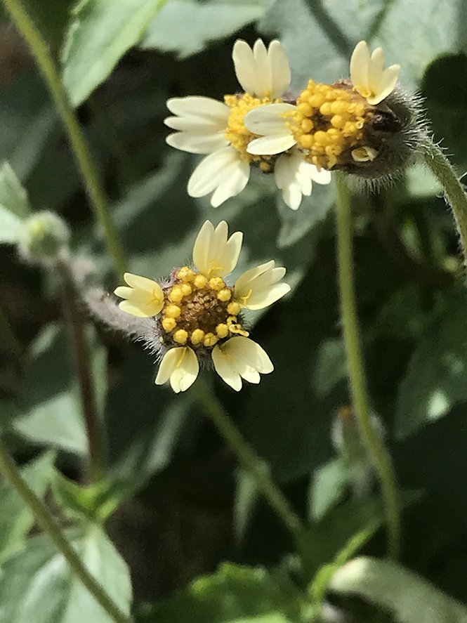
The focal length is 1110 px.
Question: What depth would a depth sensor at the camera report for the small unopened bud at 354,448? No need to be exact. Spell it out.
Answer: One hundred eight millimetres

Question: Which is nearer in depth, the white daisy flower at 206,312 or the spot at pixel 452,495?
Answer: The white daisy flower at 206,312

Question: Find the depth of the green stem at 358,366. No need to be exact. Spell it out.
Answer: Ninety-eight millimetres

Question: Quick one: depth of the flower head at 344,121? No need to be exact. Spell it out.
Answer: Eighty-one millimetres

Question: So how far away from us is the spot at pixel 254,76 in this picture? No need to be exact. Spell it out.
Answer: Ninety-one millimetres

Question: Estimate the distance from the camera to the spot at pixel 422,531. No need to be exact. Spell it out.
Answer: One hundred twenty-three millimetres

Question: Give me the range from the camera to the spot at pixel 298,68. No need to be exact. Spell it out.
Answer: Ninety-seven millimetres

